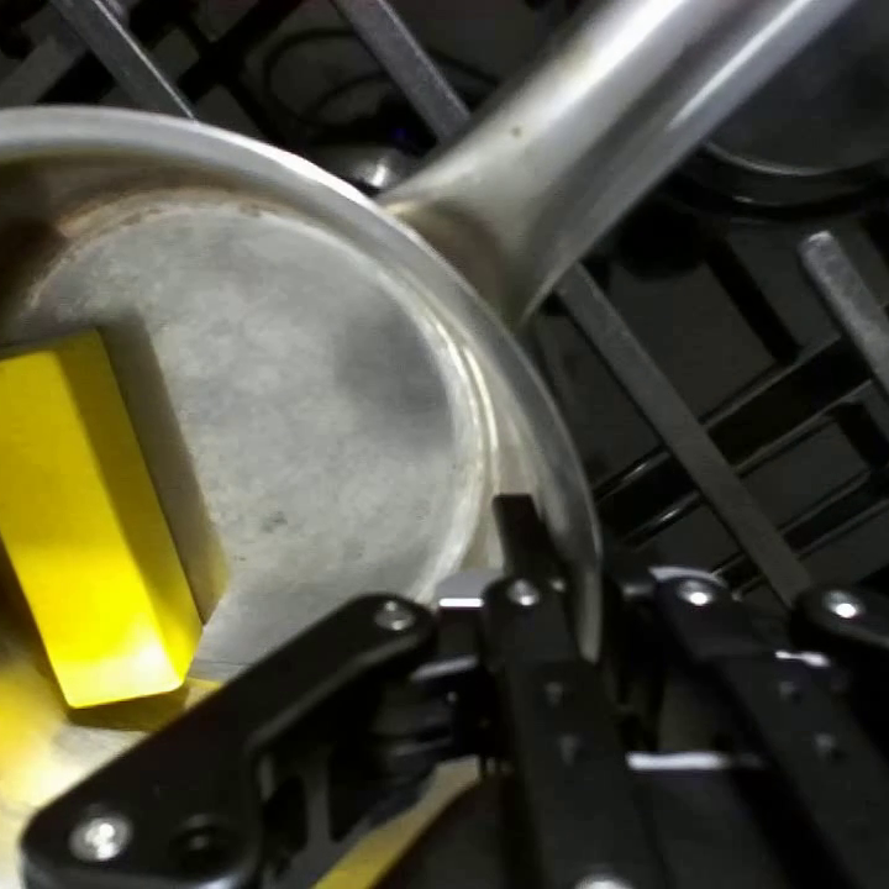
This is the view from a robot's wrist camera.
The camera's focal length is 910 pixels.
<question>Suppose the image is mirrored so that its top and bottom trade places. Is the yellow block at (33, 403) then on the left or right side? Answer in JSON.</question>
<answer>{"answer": "left"}</answer>
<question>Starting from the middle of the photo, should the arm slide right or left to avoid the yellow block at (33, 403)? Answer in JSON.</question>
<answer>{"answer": "right"}</answer>
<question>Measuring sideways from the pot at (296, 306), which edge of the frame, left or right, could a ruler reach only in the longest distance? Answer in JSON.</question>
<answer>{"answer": "right"}</answer>
